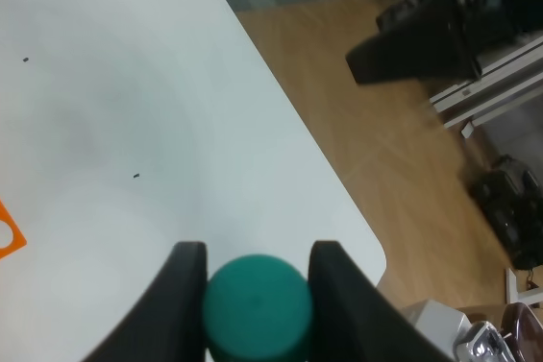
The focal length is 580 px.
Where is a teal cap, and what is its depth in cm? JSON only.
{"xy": [258, 309], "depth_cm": 10.8}
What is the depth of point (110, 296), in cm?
38.9
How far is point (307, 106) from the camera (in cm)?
247.2
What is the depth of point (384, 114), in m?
3.12
